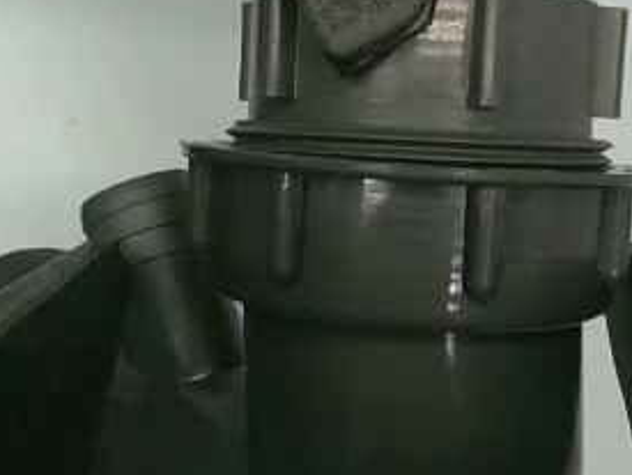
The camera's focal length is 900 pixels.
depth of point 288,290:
11.3 cm
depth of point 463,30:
10.4 cm
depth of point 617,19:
11.7 cm
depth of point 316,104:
11.1 cm
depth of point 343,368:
11.4 cm
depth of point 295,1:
11.2 cm
